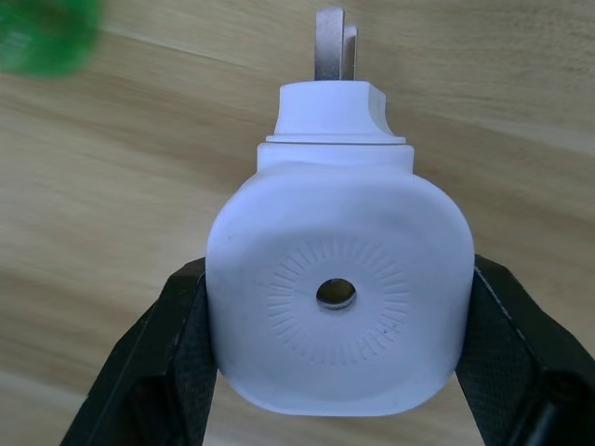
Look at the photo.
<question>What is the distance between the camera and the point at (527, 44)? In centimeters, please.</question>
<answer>10.2 centimeters or so.</answer>
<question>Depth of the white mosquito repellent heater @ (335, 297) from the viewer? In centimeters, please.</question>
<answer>About 8.2 centimeters.</answer>
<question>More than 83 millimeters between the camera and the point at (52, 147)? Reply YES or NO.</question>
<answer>YES</answer>
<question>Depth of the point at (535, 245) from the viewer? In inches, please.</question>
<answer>The depth is 4.4 inches.</answer>
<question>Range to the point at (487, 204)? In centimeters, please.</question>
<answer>It's about 11.2 centimeters away.</answer>
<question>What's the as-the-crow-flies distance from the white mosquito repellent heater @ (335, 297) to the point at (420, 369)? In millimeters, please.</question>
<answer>I get 24 millimeters.</answer>
